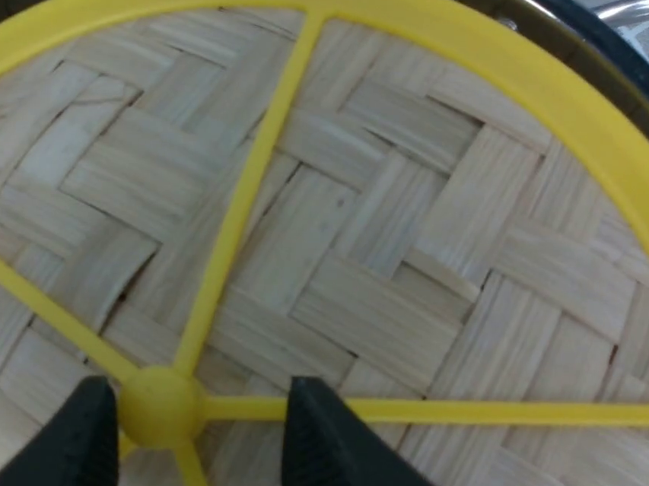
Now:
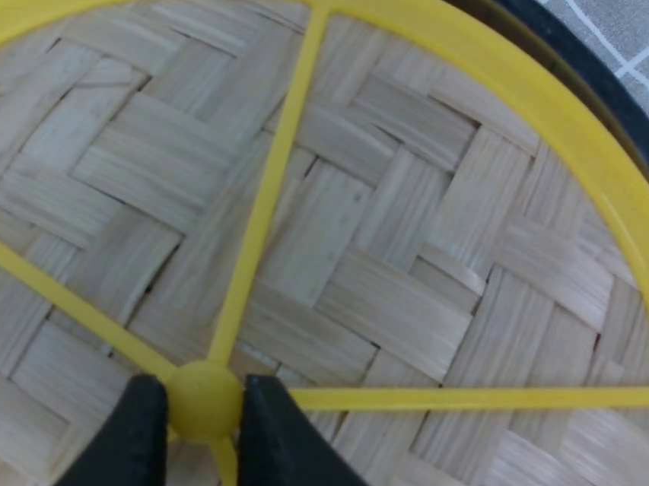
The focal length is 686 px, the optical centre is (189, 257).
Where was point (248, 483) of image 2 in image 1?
on the gripper
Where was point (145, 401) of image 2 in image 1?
on the gripper
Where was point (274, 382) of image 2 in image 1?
on the gripper
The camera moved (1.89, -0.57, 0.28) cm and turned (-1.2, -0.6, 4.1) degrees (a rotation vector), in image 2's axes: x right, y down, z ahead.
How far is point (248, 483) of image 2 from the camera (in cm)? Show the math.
In image 1: it moves with the camera, so can't triangulate
Estimated depth: about 10.7 cm
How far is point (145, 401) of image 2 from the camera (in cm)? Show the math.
In image 1: it moves with the camera, so can't triangulate
Estimated depth: about 10.4 cm
